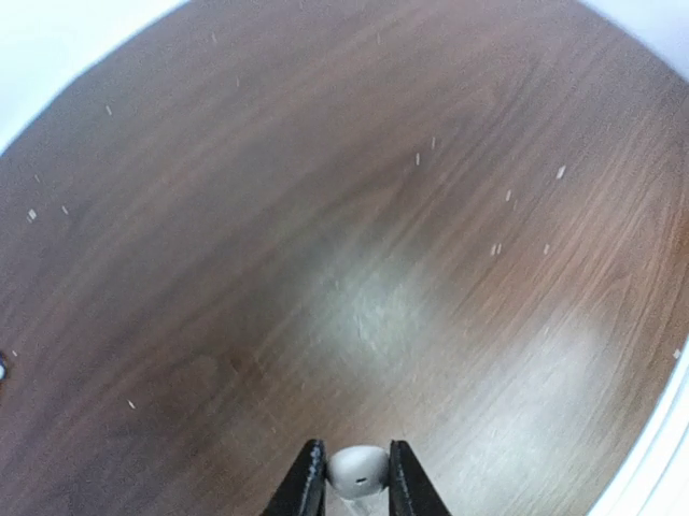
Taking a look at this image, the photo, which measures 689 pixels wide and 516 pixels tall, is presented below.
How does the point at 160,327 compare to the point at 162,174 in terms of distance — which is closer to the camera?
the point at 160,327

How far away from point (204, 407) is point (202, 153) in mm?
203

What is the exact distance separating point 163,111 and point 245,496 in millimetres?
341

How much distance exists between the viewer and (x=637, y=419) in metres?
0.198

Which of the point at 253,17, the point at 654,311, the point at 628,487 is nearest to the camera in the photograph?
the point at 628,487

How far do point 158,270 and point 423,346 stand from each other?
0.199 metres

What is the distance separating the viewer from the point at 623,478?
184 mm

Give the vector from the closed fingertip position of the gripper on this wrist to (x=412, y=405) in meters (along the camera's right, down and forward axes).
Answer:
(0.036, 0.032, 0.120)

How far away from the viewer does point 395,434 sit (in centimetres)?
20.7

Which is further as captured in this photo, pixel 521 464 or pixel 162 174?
pixel 162 174

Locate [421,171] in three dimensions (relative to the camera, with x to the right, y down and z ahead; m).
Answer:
(0.052, -0.074, 0.266)

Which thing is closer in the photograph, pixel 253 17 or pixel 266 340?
pixel 266 340

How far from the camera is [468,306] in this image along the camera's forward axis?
232 millimetres

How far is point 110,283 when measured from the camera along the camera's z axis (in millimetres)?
245

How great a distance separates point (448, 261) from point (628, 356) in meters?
0.161

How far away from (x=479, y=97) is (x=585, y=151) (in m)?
0.110

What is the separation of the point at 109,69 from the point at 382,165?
0.378m

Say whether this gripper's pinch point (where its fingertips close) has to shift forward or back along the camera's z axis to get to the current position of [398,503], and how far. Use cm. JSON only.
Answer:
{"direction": "back", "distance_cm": 2.3}

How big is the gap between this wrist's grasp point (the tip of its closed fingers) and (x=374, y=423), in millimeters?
125

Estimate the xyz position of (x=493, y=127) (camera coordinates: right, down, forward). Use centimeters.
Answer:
(12.1, -12.2, 28.0)

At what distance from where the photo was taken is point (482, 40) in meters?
0.322

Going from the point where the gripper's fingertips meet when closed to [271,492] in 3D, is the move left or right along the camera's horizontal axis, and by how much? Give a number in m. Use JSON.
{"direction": "left", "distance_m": 0.053}

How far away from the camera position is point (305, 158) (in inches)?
10.75

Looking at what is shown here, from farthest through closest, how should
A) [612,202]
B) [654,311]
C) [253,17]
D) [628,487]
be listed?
[253,17] → [612,202] → [654,311] → [628,487]

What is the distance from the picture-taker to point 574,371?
8.41 inches

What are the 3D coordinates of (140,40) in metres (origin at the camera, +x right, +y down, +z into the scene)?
(-0.278, -0.299, 0.353)

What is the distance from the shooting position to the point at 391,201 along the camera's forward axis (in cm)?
25.8
